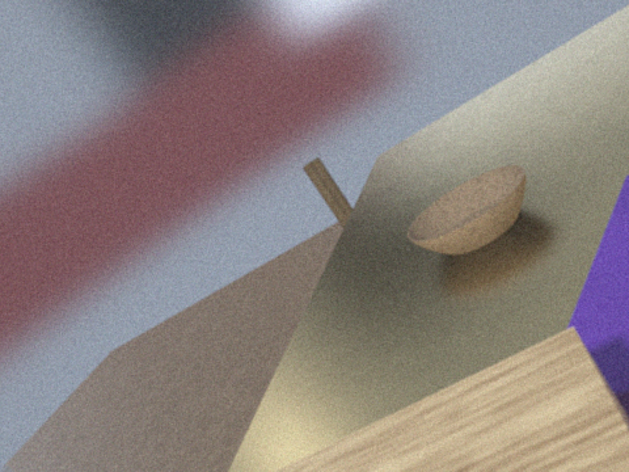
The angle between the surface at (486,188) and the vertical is 34°.
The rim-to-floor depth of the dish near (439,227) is 0.02 m.
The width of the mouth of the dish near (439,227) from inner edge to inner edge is 0.10 m.
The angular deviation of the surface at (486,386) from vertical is 90°.
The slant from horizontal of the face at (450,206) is 58°.
